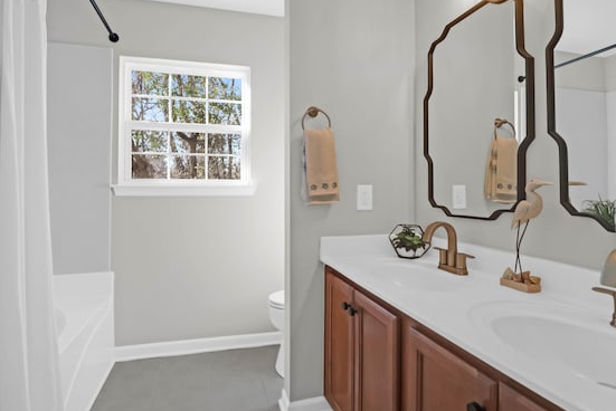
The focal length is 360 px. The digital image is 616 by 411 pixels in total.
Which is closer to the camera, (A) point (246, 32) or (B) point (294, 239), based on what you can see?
(B) point (294, 239)

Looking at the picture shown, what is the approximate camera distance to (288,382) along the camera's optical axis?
188 centimetres

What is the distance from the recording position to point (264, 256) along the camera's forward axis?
2.86 meters

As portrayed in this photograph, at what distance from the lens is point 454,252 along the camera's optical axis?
1.58m

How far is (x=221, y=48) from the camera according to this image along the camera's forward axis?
2.73 m

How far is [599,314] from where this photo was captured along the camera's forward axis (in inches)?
41.3

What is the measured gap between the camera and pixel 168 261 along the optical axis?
2.66 m

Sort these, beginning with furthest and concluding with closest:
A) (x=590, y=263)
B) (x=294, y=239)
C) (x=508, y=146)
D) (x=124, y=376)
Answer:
(x=124, y=376) → (x=294, y=239) → (x=508, y=146) → (x=590, y=263)

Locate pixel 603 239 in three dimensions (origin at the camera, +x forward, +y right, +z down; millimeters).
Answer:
(1124, 894, 103)

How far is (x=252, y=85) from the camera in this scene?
280 centimetres

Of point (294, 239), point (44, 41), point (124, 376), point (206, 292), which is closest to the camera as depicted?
point (44, 41)

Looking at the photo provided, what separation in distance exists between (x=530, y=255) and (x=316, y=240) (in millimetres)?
938

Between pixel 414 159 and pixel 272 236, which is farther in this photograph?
pixel 272 236

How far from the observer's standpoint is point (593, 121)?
3.79 feet

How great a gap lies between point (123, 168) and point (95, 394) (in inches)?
58.7

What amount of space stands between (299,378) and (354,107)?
57.4 inches

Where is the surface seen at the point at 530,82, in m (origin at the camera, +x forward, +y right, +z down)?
(1.33, 0.81, -0.45)

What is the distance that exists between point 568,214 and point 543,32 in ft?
2.14

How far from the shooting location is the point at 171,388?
2191 mm

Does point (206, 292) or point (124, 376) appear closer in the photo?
point (124, 376)

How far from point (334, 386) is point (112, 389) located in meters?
1.42

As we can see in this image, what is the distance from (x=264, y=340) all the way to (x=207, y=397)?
770 millimetres

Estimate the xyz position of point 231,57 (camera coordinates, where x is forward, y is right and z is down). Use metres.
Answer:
(2.75, -0.60, -1.16)
